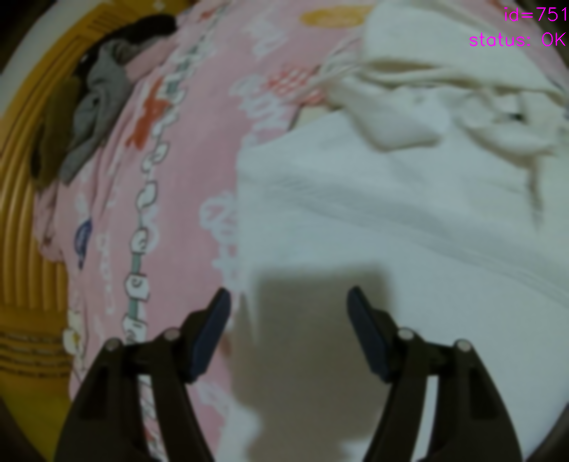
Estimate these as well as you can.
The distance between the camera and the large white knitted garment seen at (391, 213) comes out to 5 inches.
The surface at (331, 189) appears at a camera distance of 6 inches.
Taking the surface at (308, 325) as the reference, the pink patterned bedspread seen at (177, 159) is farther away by 4 inches.
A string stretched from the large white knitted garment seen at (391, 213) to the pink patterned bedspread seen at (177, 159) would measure 10 inches.
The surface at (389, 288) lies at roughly 5 inches from the camera.
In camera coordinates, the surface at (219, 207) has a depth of 8 inches.
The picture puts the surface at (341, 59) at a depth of 7 inches.
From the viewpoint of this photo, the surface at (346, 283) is 6 inches away.
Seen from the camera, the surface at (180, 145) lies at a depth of 10 inches.
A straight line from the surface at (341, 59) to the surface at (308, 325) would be 10 inches long.
